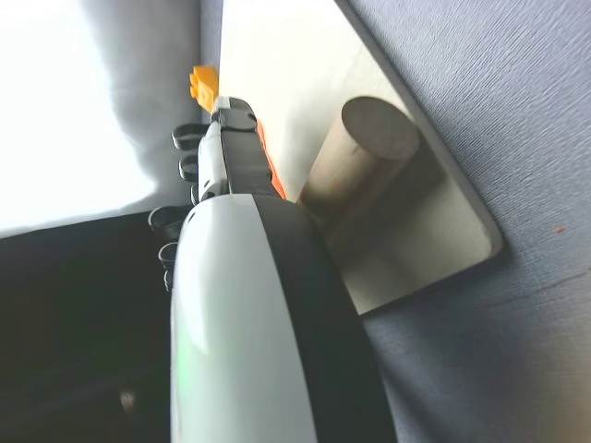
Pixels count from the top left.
proximity winner the point at <440, 379> vs the point at <531, 133>	the point at <531, 133>
the point at <293, 231> z distance from camera	2.9 inches
lens-to-point at <379, 347> distance	6.2 inches
the point at <379, 347> / the point at <293, 231> distance	4.4 inches
camera range gap the point at <4, 364> over the point at <569, 360>	18.0 inches
the point at <491, 303> depth value	3.6 inches
